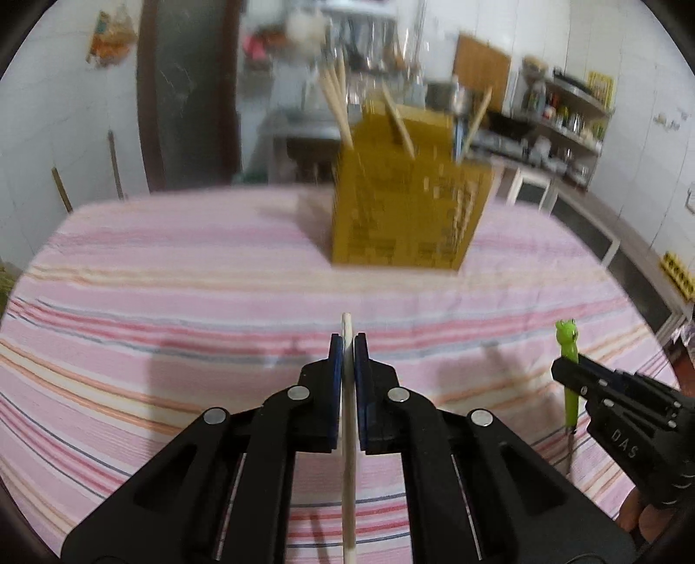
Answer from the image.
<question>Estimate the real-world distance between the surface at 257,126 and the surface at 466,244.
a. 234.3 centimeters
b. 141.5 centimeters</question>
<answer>b.</answer>
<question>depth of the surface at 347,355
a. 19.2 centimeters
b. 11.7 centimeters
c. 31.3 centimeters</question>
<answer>b.</answer>
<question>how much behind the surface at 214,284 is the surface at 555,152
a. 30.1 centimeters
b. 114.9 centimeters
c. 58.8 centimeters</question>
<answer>b.</answer>
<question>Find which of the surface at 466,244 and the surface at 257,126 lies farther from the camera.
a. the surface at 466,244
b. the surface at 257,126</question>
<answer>b.</answer>
